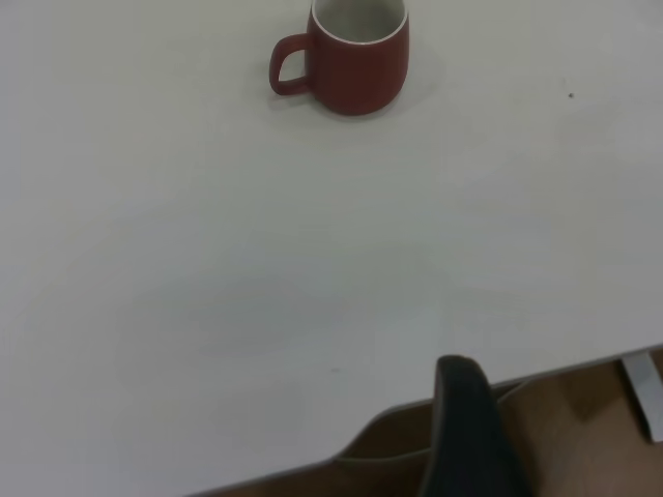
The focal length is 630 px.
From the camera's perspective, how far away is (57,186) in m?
0.42

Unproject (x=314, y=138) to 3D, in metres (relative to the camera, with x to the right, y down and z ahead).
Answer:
(-0.017, -0.083, 0.445)

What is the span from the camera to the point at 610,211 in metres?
0.43

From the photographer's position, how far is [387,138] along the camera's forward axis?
0.45 m

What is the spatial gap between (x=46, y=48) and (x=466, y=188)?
12.48 inches

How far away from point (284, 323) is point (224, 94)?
0.587ft

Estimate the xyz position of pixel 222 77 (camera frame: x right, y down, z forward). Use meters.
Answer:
(-0.084, -0.130, 0.462)

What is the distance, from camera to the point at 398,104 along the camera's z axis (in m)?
0.46

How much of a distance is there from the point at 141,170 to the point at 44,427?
6.73 inches

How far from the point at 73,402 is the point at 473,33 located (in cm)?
38.3

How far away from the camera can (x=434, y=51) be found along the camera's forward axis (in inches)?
19.05

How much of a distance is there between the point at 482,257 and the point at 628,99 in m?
0.18

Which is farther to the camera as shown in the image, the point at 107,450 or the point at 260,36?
the point at 260,36

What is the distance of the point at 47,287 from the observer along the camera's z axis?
15.18 inches

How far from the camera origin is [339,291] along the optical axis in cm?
39.5

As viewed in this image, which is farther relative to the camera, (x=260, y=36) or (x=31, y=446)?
(x=260, y=36)

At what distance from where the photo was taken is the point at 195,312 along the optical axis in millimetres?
385

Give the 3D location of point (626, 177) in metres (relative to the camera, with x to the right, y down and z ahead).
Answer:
(0.197, -0.054, 0.439)

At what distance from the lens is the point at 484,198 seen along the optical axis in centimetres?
42.9
